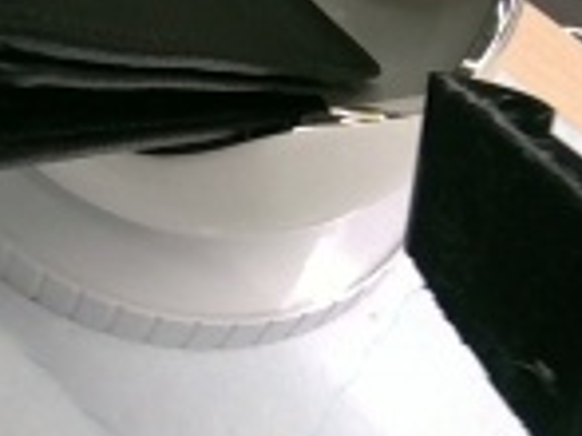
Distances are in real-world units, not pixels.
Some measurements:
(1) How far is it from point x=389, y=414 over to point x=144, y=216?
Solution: 9.3 centimeters
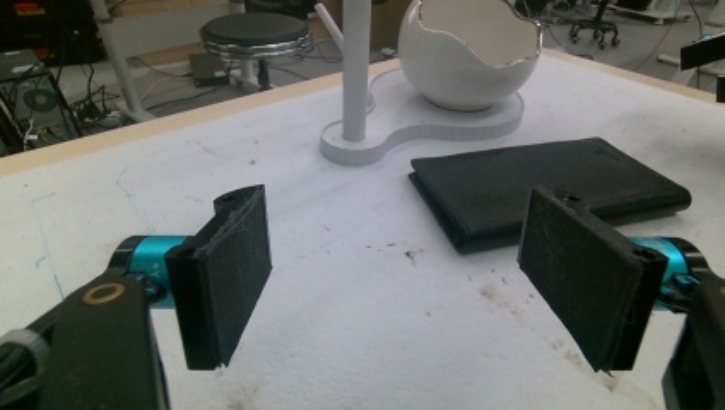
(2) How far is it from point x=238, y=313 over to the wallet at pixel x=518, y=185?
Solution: 23.9 centimeters
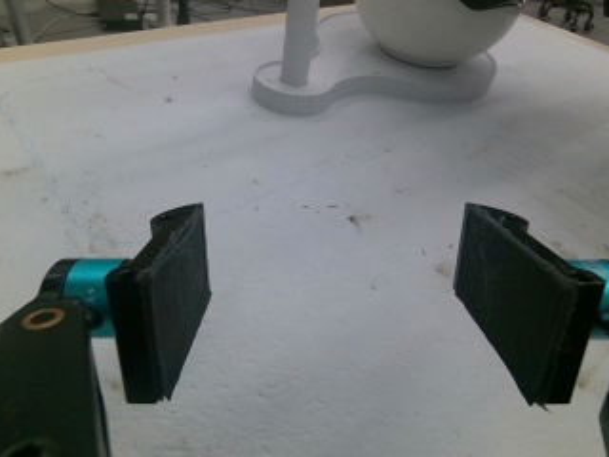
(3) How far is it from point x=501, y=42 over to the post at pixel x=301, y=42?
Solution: 33.5 centimeters
